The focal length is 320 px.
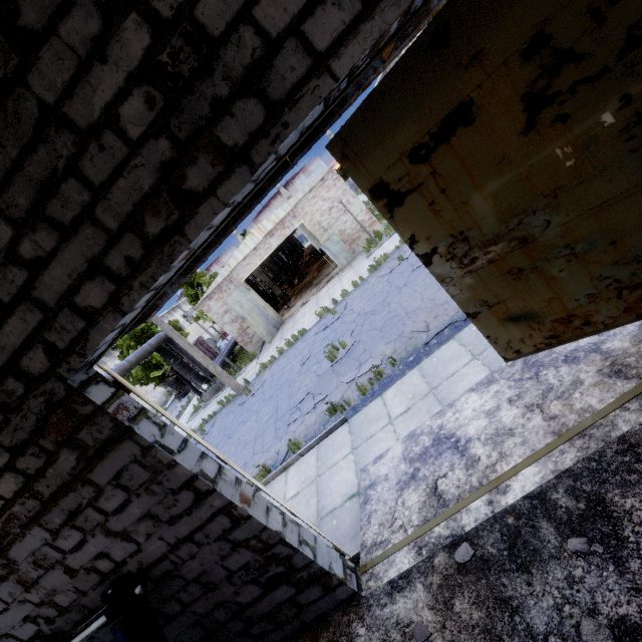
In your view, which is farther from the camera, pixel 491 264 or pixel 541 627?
pixel 491 264

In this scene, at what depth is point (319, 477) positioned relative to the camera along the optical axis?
262 inches

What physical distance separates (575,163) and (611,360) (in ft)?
7.49

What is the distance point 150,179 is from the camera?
7.44 feet

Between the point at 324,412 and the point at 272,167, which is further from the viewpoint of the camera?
the point at 324,412

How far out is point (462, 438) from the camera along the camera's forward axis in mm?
4527

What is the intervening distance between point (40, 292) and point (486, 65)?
4196mm

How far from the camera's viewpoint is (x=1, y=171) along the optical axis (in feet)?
7.34

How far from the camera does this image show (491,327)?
4398mm

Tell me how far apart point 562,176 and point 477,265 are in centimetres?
117

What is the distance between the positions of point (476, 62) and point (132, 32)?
8.98 feet

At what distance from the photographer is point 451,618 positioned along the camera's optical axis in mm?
2980

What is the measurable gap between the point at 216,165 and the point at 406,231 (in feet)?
8.24

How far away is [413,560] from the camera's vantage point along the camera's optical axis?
3598 millimetres

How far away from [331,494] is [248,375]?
44.0 ft

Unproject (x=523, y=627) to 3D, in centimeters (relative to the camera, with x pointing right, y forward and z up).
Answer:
(163, 260, -248)

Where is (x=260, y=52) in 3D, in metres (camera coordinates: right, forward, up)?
(-0.39, 2.04, 1.71)

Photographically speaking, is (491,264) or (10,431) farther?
(491,264)

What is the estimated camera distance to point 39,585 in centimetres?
358

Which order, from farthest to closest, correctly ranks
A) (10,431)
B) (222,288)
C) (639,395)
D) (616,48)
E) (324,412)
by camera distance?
1. (222,288)
2. (324,412)
3. (639,395)
4. (10,431)
5. (616,48)

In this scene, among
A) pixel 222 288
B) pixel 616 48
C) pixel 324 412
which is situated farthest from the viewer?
pixel 222 288

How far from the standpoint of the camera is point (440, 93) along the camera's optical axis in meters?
3.06

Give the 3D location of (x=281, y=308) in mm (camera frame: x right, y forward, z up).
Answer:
(-3470, 28109, 1098)
